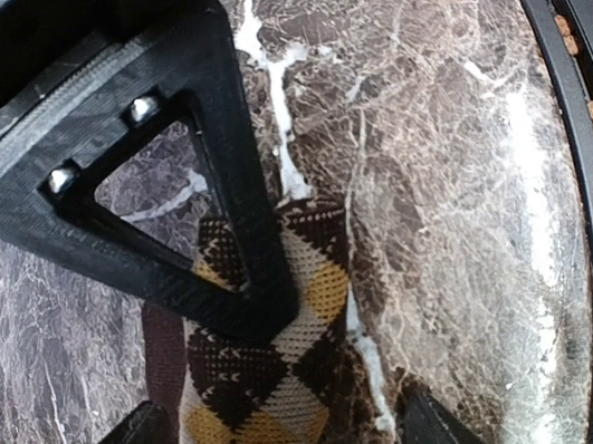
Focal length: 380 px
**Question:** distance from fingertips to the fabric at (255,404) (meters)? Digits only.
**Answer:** 0.010

